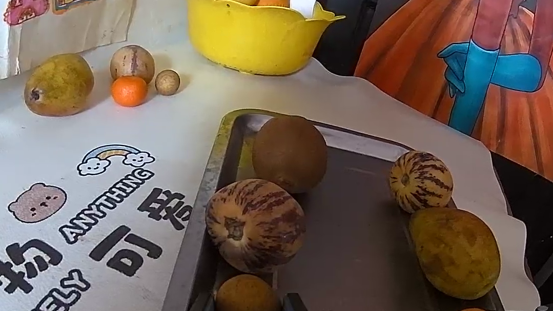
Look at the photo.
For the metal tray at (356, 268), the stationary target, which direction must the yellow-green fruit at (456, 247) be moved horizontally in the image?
Left.
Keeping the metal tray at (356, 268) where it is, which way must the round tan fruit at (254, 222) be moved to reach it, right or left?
Right.
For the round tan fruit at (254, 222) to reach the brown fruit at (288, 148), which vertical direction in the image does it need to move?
Up.
